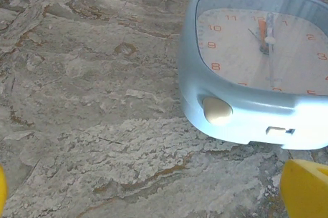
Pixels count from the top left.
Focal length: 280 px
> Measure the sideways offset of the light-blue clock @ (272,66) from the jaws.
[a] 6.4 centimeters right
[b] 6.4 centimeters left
a
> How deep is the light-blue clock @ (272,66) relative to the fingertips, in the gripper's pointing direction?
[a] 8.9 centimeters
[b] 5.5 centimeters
b
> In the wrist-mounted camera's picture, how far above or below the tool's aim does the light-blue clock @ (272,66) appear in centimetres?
1.5 centimeters up
